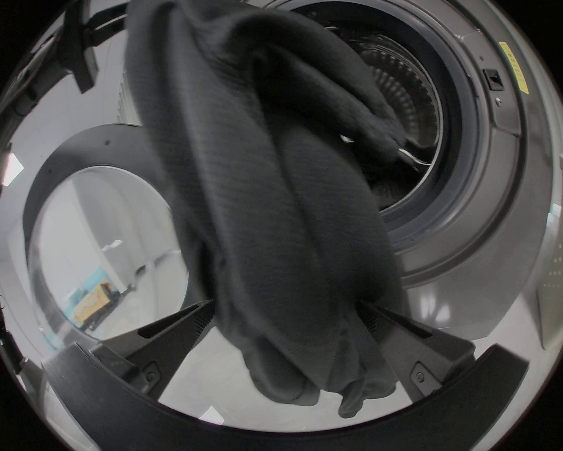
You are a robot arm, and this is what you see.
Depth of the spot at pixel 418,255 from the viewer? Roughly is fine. 15 centimetres
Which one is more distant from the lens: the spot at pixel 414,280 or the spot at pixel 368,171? The spot at pixel 368,171
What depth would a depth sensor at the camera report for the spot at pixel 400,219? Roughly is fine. 16 centimetres
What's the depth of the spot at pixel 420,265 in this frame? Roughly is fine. 15 centimetres
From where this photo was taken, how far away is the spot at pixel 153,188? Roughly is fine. 19 centimetres
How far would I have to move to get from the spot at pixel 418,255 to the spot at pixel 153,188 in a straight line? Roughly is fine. 38 centimetres
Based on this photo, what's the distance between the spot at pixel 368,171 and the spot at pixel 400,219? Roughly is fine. 20 centimetres
